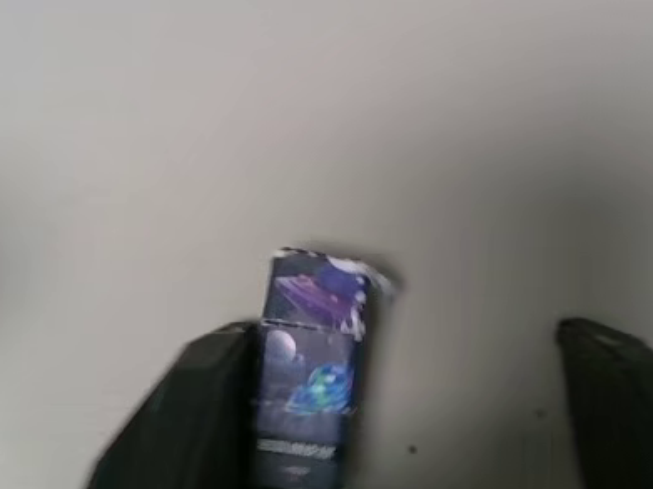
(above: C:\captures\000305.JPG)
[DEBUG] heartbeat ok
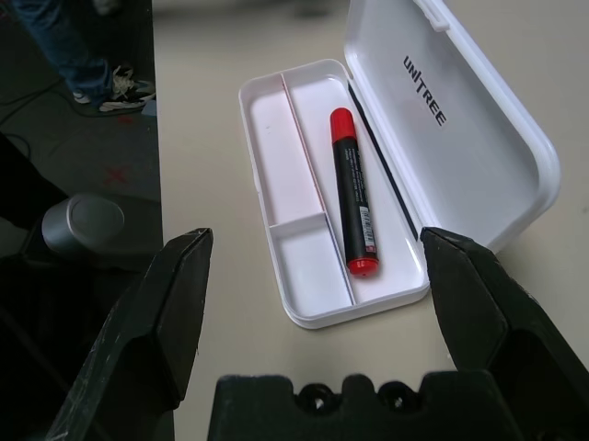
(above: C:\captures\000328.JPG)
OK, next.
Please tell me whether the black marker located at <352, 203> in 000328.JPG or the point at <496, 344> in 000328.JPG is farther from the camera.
black marker located at <352, 203> in 000328.JPG

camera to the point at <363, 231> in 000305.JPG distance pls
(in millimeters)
126

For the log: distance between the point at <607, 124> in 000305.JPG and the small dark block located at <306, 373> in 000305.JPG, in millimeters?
76

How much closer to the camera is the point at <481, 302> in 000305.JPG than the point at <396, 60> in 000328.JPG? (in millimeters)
101

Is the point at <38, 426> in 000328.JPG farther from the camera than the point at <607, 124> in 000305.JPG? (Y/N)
Y

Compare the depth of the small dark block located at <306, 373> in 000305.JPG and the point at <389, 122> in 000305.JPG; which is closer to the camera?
small dark block located at <306, 373> in 000305.JPG

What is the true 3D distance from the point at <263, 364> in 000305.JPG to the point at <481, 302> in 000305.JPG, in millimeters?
42

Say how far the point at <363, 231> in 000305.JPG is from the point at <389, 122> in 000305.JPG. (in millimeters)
22

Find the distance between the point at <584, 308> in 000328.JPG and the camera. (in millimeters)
186

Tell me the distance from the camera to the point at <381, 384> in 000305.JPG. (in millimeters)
120

